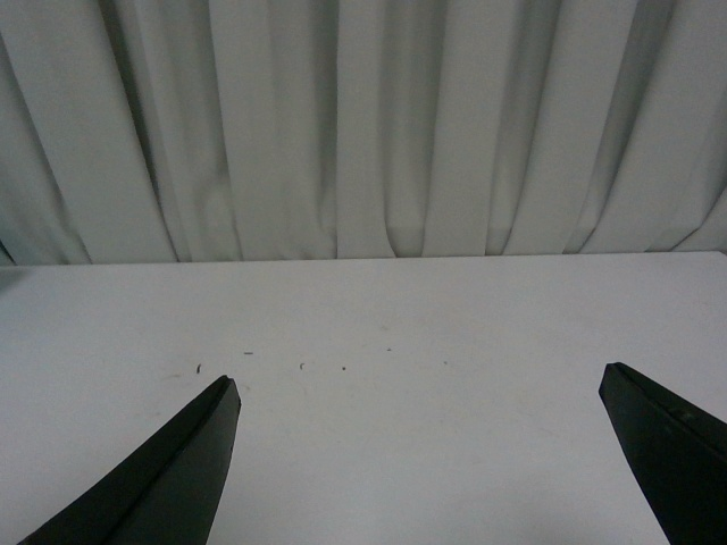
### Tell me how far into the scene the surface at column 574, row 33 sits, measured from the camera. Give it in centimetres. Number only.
49.5

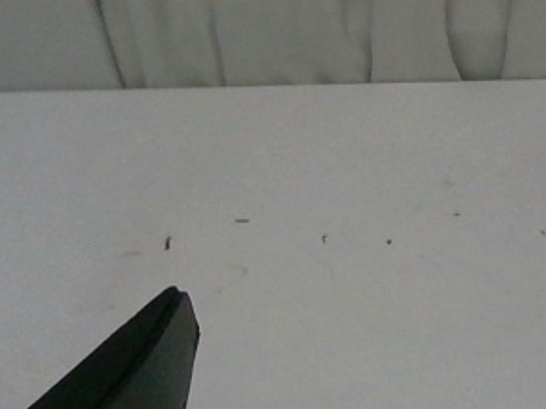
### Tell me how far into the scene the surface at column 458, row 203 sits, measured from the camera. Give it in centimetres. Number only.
54.7

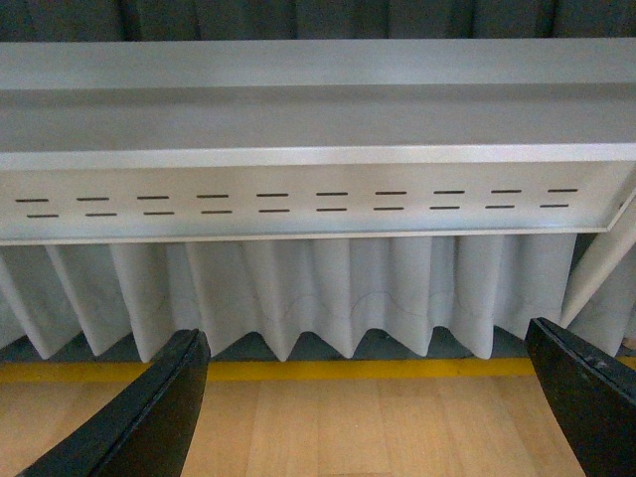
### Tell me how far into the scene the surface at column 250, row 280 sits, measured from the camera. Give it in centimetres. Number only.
75.7

